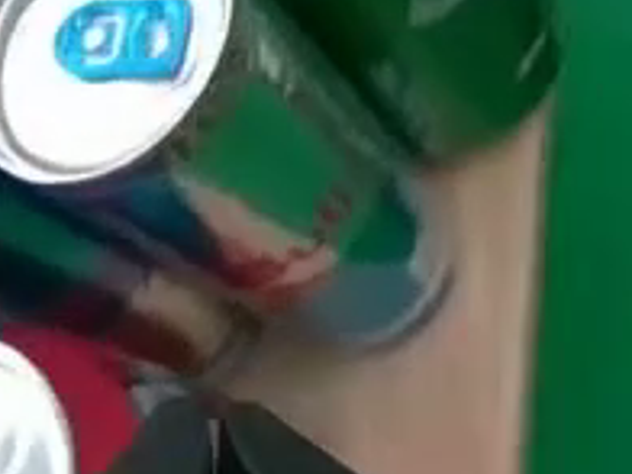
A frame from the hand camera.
Tell me whether the spot at pixel (x=243, y=440) is closer to the camera than the spot at pixel (x=517, y=249). Return a boolean.
Answer:
True
What distance separates the spot at pixel (x=385, y=188) from the spot at pixel (x=414, y=346) in inches?
Answer:
2.4 inches.
Taking the spot at pixel (x=282, y=53) as the closer one, how much farther is the spot at pixel (x=414, y=346) in inches?
Answer:
3.8 inches.
Can you tell how far the spot at pixel (x=104, y=440) is from the camera in inches?
Answer:
6.6 inches.
What is the distance between the camera and the spot at pixel (x=575, y=424) in inches?
Answer:
15.5 inches.
Compute the depth of the spot at pixel (x=385, y=188) in camera coordinates. Measure in inches.
Answer:
8.7 inches.
